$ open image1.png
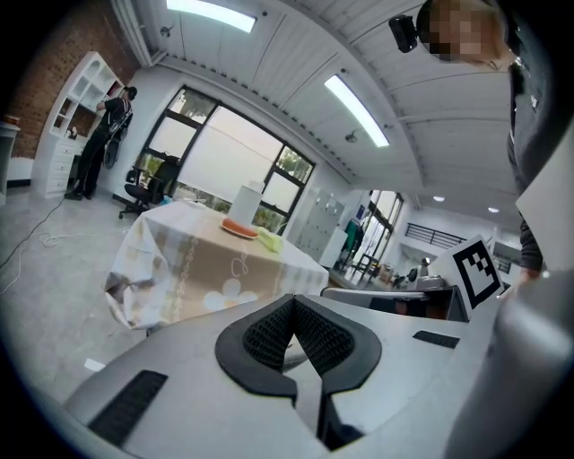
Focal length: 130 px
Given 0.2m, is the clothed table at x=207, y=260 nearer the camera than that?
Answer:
No
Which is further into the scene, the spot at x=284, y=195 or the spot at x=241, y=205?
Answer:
The spot at x=284, y=195
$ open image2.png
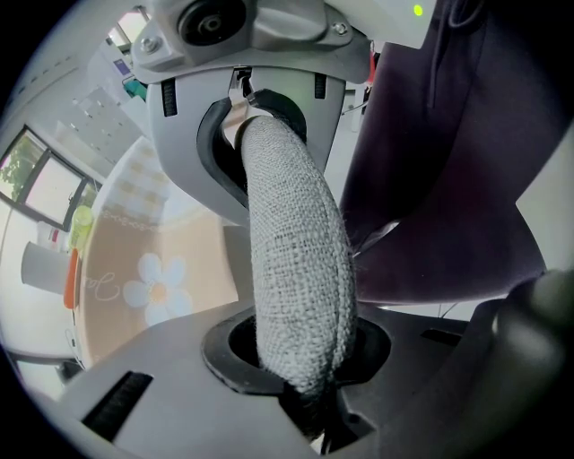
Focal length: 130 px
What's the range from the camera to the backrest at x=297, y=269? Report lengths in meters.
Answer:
Approx. 0.04m
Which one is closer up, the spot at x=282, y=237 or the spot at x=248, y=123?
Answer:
The spot at x=282, y=237
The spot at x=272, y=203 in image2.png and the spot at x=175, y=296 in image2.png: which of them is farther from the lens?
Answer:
The spot at x=175, y=296 in image2.png
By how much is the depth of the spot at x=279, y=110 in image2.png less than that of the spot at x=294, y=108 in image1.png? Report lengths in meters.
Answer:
1.96m
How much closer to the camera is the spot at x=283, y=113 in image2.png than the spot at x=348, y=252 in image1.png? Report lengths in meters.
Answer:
3.58m
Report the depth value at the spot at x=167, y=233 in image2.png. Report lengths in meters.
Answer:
Approx. 0.27m
